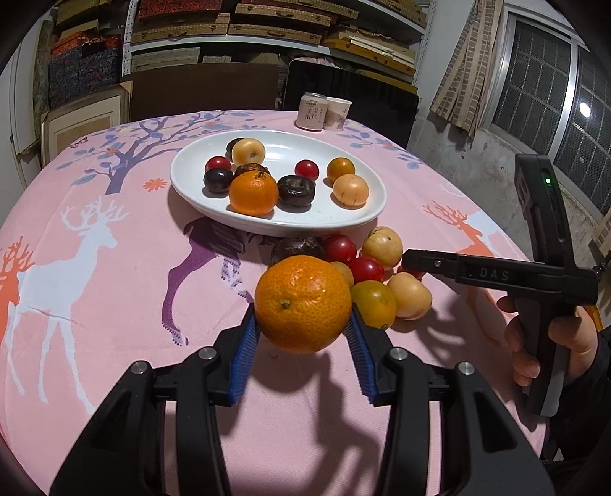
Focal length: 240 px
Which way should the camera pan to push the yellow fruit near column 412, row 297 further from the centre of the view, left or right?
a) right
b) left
b
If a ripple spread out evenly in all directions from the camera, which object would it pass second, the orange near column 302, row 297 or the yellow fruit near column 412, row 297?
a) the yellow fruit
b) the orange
a
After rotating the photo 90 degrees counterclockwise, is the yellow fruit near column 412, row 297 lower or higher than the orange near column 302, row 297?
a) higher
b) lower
a
